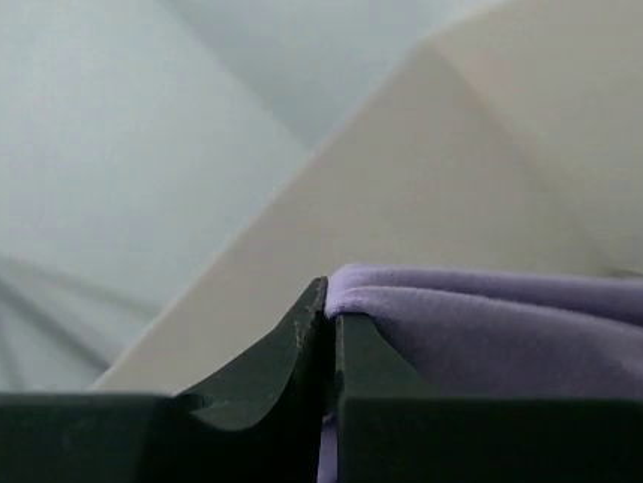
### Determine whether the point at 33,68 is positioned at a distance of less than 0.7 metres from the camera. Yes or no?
No

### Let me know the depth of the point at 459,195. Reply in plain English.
The point at 459,195 sits about 0.95 metres away.

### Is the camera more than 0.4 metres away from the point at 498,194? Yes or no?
Yes

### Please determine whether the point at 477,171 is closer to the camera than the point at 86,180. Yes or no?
Yes

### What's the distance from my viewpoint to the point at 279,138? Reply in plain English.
Close to 2.00 metres.

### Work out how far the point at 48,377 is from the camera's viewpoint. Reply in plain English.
About 1.89 metres from the camera.

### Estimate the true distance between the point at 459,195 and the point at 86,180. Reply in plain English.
Just about 1.33 metres.

